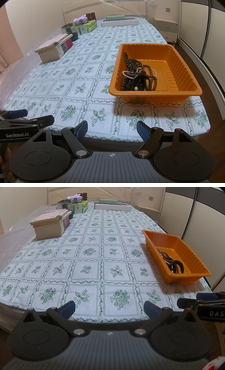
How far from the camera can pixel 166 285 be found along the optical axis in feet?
0.901

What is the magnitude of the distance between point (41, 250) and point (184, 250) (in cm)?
61.4

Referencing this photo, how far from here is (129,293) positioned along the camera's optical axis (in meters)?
0.246

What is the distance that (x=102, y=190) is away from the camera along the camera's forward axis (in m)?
1.397

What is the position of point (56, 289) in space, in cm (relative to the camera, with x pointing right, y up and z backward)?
(-13.1, -3.3, -23.4)

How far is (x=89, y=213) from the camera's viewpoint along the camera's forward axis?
0.717 metres

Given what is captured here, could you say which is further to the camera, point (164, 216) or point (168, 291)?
point (164, 216)

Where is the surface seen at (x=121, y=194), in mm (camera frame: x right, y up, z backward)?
(215, 1477, -1464)

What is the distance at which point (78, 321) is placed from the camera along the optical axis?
7.37 inches

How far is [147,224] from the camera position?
2.199ft

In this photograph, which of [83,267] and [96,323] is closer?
[96,323]

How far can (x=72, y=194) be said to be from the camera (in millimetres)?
1406

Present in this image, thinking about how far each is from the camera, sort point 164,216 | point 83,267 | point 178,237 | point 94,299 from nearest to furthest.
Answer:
point 94,299
point 83,267
point 178,237
point 164,216

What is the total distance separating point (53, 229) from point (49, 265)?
245mm

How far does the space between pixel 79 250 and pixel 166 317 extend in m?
0.359

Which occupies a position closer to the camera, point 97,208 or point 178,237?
point 178,237

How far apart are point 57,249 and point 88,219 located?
384mm

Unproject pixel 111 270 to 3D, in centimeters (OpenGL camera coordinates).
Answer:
(0.4, 1.8, -30.3)

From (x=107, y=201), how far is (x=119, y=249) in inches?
33.34

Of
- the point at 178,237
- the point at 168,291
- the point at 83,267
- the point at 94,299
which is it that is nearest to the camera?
the point at 94,299

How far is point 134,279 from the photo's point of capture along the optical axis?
0.281m

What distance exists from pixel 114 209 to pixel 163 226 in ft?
4.372

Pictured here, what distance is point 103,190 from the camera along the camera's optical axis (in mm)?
1398
